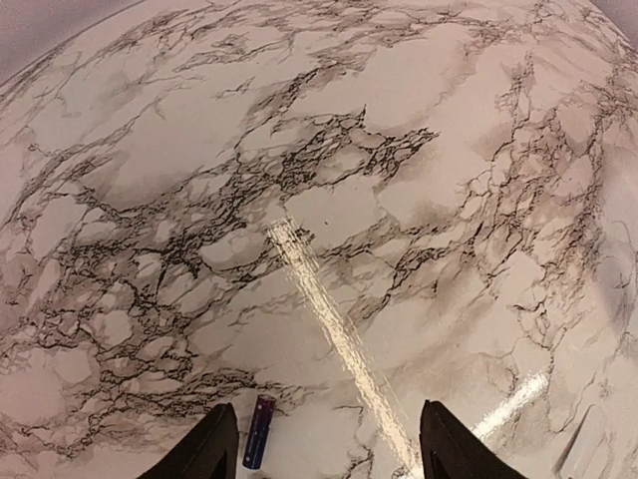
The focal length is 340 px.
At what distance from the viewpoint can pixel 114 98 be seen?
0.23 meters

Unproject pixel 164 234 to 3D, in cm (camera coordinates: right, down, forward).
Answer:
(-10.1, -0.8, 19.6)

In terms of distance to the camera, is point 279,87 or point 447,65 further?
point 447,65

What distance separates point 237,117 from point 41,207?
172 millimetres

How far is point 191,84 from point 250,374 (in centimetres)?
22.0

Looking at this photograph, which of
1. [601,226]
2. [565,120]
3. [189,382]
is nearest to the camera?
[189,382]

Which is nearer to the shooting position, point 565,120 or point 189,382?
point 189,382

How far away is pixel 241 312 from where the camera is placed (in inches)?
7.28

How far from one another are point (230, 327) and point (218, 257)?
0.138 feet

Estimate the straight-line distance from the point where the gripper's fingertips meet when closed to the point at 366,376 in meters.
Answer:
0.09

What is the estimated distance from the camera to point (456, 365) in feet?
0.60

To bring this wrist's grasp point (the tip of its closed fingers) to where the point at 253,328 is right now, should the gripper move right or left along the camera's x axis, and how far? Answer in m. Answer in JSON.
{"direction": "left", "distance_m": 0.041}

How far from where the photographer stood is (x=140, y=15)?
0.876ft

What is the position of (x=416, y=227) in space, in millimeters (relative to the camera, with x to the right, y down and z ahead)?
(57, -12, 207)

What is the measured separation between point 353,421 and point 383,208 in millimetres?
129

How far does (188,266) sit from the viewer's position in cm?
19.1

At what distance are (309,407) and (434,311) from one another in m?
0.09

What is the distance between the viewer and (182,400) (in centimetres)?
16.7

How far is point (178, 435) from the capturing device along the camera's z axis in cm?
16.0

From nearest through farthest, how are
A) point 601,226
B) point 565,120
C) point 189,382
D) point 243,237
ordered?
point 189,382, point 243,237, point 601,226, point 565,120

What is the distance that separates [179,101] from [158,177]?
68mm

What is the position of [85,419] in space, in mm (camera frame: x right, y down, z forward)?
(-152, 109, 156)

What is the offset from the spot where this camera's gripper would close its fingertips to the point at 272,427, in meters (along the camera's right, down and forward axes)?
(-0.030, 0.047, 0.073)

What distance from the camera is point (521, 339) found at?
18.8 cm

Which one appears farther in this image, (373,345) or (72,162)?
(72,162)

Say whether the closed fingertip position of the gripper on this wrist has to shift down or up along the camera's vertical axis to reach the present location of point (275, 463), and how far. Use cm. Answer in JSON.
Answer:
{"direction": "down", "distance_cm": 6.8}

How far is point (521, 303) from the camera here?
195 millimetres
